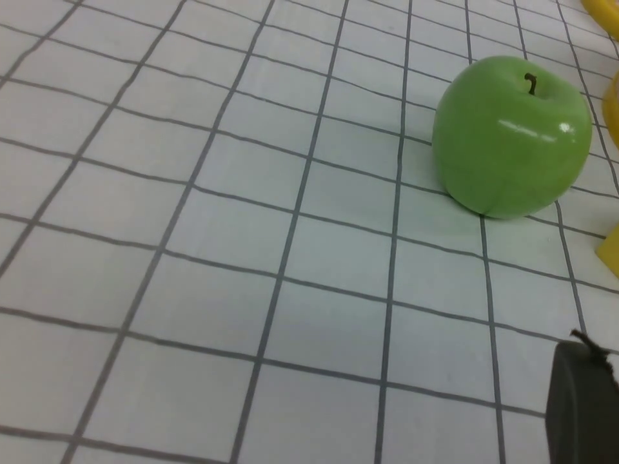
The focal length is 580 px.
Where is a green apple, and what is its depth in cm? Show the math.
Location: (512, 136)
Edge pixels: (471, 210), (545, 69)
Apparent span = √((545 - 471)² + (210 - 69)²) = 159 px
Physical span ≈ 7.8 cm
Distance = focal length × physical span / apparent span = 580 × 7.8 / 159 = 28.5 cm
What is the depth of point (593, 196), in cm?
35.5
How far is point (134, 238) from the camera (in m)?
0.233
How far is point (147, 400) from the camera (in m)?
0.192
